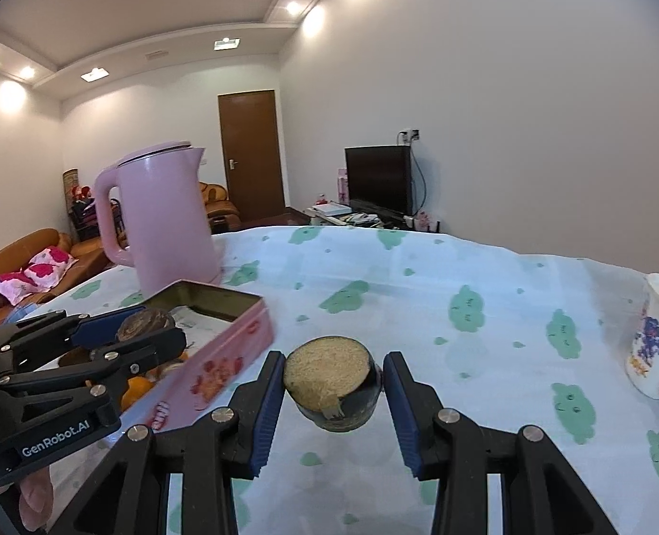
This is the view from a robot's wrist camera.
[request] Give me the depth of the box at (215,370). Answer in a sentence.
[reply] The box at (215,370) has a depth from the camera of 21.7 cm.
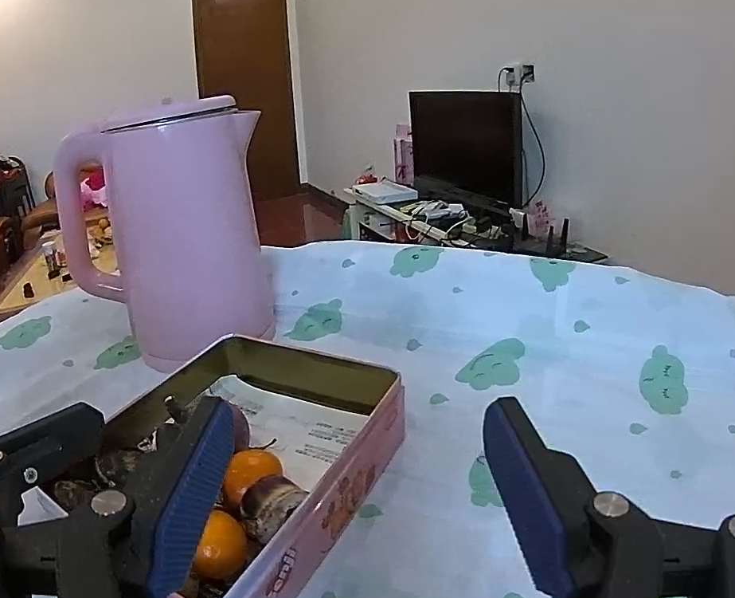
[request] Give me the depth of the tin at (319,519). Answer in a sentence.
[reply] The tin at (319,519) has a depth from the camera of 22.5 cm.
